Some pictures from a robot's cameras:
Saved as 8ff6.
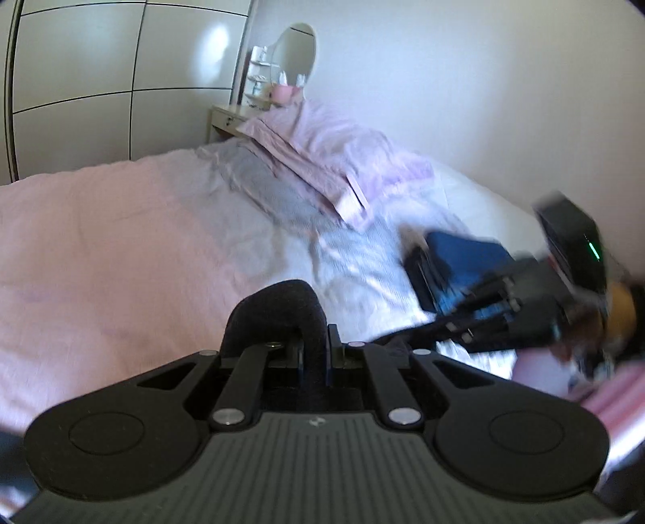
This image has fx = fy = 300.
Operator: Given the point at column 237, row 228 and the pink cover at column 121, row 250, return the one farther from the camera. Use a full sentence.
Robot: In terms of distance to the camera, between the point at column 237, row 228 and the pink cover at column 121, row 250 the larger belongs to the point at column 237, row 228.
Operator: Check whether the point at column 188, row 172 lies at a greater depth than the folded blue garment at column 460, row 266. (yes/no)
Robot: Yes
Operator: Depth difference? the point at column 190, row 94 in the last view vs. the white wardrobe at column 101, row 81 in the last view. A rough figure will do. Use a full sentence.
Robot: Measured from the camera, the point at column 190, row 94 in the last view sits behind the white wardrobe at column 101, row 81 in the last view by 508 mm.
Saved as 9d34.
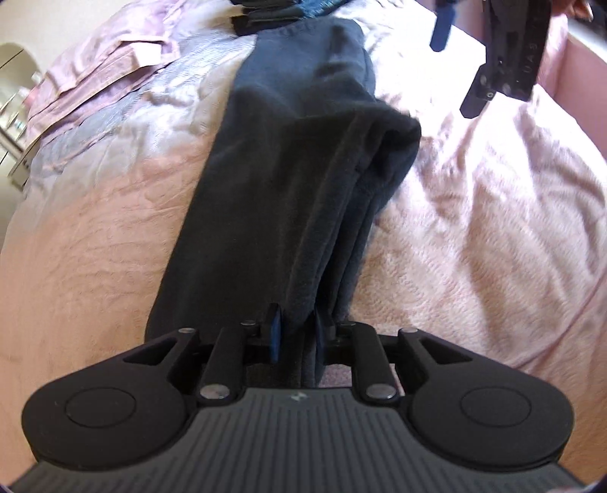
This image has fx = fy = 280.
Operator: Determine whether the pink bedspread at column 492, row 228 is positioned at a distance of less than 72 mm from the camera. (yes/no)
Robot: No
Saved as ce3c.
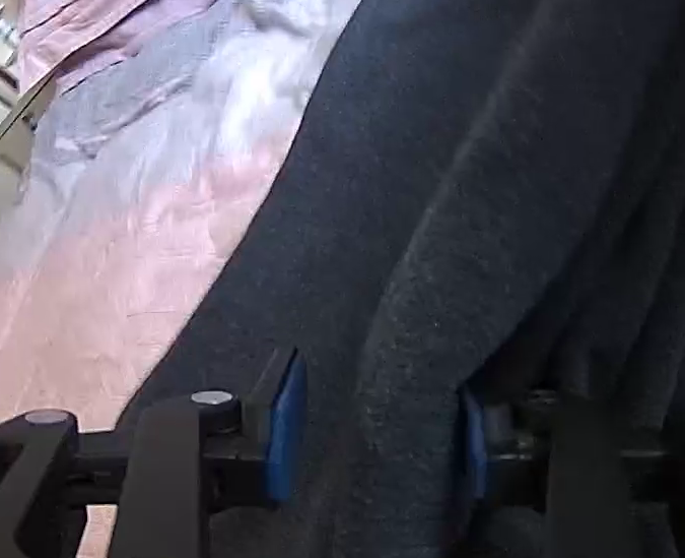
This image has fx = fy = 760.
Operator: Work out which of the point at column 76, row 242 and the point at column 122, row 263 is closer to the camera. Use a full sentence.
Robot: Looking at the point at column 76, row 242 and the point at column 122, row 263, the camera sits closer to the point at column 122, row 263.
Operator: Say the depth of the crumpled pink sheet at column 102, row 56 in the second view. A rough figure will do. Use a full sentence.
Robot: Relative to the camera, the crumpled pink sheet at column 102, row 56 in the second view sits at a depth of 500 mm.
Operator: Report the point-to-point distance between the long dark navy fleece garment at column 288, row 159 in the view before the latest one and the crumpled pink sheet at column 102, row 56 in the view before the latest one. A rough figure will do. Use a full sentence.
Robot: As the crow flies, the long dark navy fleece garment at column 288, row 159 in the view before the latest one to the crumpled pink sheet at column 102, row 56 in the view before the latest one is 770 mm.
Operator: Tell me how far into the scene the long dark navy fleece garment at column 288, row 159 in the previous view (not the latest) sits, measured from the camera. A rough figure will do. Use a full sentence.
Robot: By my estimate, the long dark navy fleece garment at column 288, row 159 in the previous view (not the latest) is 208 mm from the camera.
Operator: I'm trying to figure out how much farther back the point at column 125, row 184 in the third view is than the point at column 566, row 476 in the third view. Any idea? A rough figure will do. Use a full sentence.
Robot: The extra depth of the point at column 125, row 184 in the third view over the point at column 566, row 476 in the third view is 726 mm.
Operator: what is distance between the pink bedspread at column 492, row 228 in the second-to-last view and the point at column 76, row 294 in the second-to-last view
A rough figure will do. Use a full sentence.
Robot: The distance from the pink bedspread at column 492, row 228 in the second-to-last view to the point at column 76, row 294 in the second-to-last view is 476 mm.
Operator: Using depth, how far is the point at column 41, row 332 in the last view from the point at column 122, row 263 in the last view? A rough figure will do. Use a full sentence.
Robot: The point at column 41, row 332 in the last view and the point at column 122, row 263 in the last view are 163 mm apart.
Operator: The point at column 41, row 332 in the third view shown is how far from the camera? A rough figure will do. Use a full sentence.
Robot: The z-distance from the camera to the point at column 41, row 332 in the third view shown is 764 mm.
